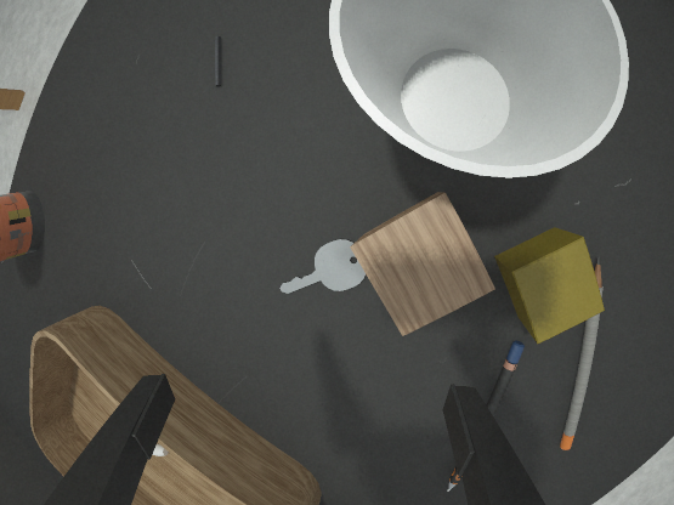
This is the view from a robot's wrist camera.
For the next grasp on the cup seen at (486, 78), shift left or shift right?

For alignment with the cup seen at (486, 78), the direction of travel is right.

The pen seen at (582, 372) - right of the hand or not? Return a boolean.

True

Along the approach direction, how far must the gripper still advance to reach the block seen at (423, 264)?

In the gripper's forward direction, the gap from the tips to the block seen at (423, 264) measures 0.070 meters.

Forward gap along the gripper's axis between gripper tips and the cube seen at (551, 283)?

The approach depth from the fingertips to the cube seen at (551, 283) is about 0.063 meters.

